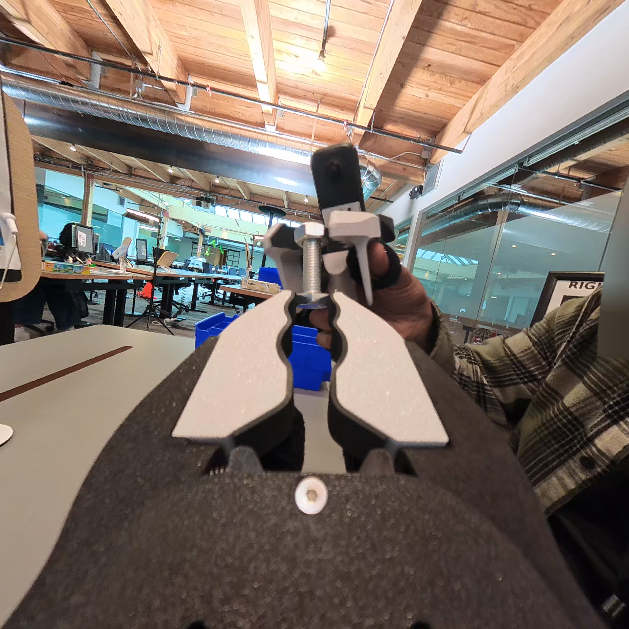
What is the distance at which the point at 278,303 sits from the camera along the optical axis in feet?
0.37

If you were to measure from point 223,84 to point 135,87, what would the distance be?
4.007 feet

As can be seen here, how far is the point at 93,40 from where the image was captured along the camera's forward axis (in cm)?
329.6

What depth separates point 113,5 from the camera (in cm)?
233.4

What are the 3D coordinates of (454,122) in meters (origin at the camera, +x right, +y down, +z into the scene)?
(1.772, -2.433, 3.348)

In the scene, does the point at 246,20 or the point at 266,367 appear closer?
the point at 266,367

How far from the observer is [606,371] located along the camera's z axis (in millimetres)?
291

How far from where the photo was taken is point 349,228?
0.473 ft

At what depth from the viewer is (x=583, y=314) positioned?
346 mm

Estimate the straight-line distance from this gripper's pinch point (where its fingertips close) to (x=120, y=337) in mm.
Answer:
730

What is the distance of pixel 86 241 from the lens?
2.91m

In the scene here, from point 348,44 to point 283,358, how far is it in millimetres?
3815

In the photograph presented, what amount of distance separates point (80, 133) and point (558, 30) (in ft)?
18.83

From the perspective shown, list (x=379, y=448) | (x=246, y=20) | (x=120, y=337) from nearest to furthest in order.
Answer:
(x=379, y=448) < (x=120, y=337) < (x=246, y=20)

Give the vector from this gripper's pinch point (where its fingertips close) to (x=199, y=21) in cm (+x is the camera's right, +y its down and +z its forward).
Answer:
(-120.0, -305.5, 261.6)

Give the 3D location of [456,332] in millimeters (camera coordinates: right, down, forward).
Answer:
(1710, 219, 3178)

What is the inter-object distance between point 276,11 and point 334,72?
814 millimetres

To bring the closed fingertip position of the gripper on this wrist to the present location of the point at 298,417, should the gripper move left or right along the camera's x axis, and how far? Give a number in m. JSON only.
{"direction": "left", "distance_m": 0.025}

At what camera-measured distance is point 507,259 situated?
10.453ft

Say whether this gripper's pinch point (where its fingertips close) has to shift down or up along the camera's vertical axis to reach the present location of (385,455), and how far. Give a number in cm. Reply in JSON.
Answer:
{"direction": "down", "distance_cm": 4.2}

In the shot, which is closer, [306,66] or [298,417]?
[298,417]

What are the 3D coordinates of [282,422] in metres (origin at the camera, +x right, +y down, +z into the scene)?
(-0.009, 0.029, 0.071)

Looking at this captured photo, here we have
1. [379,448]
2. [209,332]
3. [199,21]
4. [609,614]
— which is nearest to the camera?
[379,448]

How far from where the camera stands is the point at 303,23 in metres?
2.56

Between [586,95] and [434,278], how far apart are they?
2.42 meters

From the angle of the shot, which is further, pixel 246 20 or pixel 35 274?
pixel 246 20

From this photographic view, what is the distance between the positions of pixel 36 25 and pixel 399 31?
3799 millimetres
